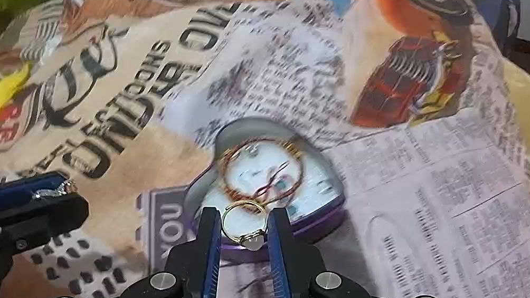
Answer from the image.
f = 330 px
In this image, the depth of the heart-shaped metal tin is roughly 18 centimetres.
